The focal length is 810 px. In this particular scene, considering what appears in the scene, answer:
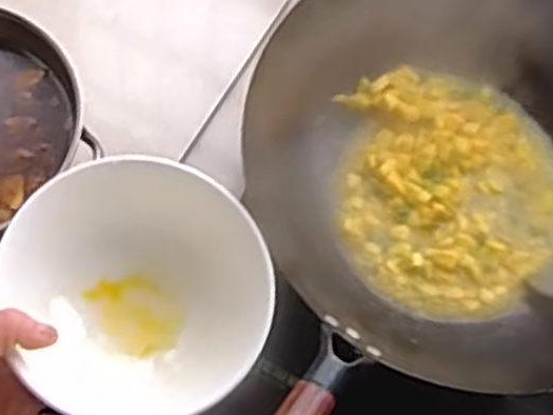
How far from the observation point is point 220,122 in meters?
0.762

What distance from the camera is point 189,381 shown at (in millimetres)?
432

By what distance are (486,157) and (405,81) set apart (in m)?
0.100

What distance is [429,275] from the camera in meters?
0.705

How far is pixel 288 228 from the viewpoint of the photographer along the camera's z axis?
0.667 m

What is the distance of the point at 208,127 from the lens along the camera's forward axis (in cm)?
76.0

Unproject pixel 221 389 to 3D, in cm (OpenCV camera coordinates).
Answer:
(-2.9, 9.6, 42.4)

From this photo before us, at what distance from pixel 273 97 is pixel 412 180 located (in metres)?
0.159

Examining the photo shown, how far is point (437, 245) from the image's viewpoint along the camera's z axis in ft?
2.356

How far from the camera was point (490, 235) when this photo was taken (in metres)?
0.726

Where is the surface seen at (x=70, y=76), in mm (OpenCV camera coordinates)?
(-177, -112, 678)

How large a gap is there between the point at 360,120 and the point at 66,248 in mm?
357

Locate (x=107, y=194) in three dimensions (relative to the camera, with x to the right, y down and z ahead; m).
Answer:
(-0.101, -0.008, 0.473)

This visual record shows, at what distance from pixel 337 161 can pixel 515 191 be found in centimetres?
16.3

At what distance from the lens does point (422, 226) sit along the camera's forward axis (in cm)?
72.3

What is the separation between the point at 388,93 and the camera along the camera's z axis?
74.7 cm
